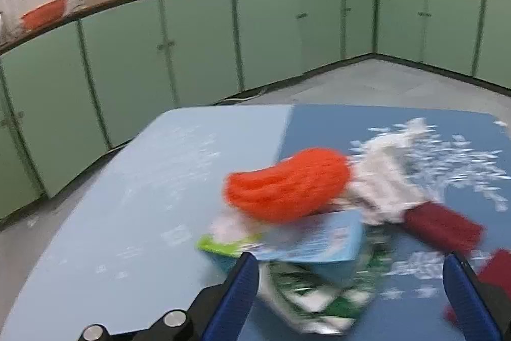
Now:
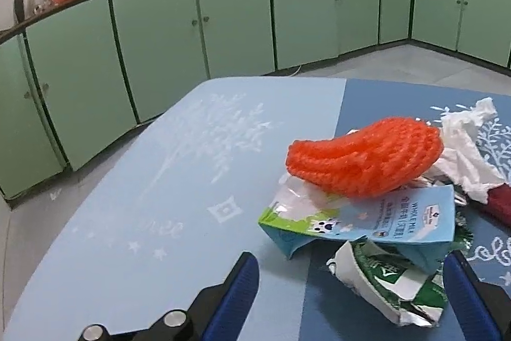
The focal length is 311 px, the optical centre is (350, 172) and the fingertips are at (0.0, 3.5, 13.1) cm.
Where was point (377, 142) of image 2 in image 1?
[287, 174]
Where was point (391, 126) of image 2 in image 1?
[305, 158]
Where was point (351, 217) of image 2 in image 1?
[274, 240]
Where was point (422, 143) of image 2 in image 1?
[330, 173]
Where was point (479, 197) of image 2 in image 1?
[393, 217]
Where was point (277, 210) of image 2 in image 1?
[212, 236]
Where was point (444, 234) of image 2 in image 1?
[348, 254]
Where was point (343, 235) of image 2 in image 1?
[265, 256]
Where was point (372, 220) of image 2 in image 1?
[290, 242]
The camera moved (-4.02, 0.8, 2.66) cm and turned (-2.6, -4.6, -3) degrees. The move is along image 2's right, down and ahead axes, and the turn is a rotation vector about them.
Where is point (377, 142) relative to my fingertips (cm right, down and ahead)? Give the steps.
Same point in image 1: (287, 174)
Lens distortion: small
With the camera's turn undone = (287, 174) rotated by (2.6, 4.6, 3) degrees = (313, 157)
Parallax in x = 313 - 377 = -64 px
Pixels from centre = 313 - 350 = -37 px
Depth = (focal length * move right - pixels from centre * move ahead) / parallax = (311 * (-4.02) - (-37) * 2.66) / (-64) = (-1250.22 - (-98.42)) / (-64) = -1151.8 / (-64) = 18.0 cm
Right of the camera = (x - centre x) * depth / focal length = (377 - 350) * 18.0 / 311 = 1.6 cm
Down from the camera = (y - centre y) * depth / focal length = (142 - 172) * 18.0 / 311 = -1.7 cm
From the fingertips = (right, down, depth) - fingertips = (1.6, -1.7, 18.0) - (0.0, 3.5, 13.1) = (1.6, -5.2, 4.9) cm
If I closed now, would that point be between the fingertips? no
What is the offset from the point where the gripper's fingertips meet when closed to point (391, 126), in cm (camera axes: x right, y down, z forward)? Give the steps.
Same point in image 1: (305, 158)
Lens distortion: small
With the camera's turn undone = (305, 158) rotated by (2.6, 4.6, 3) degrees = (331, 142)
Parallax in x = 331 - 391 = -60 px
Pixels from centre = 331 - 350 = -19 px
Depth = (focal length * move right - pixels from centre * move ahead) / parallax = (311 * (-4.02) - (-19) * 2.66) / (-60) = (-1250.22 - (-50.54)) / (-60) = -1199.68 / (-60) = 20.0 cm
Right of the camera = (x - centre x) * depth / focal length = (391 - 350) * 20.0 / 311 = 2.6 cm
Down from the camera = (y - centre y) * depth / focal length = (126 - 172) * 20.0 / 311 = -3.0 cm
From the fingertips = (right, down, depth) - fingertips = (2.6, -3.0, 20.0) - (0.0, 3.5, 13.1) = (2.6, -6.5, 6.9) cm
If I closed now, would that point be between the fingertips? no
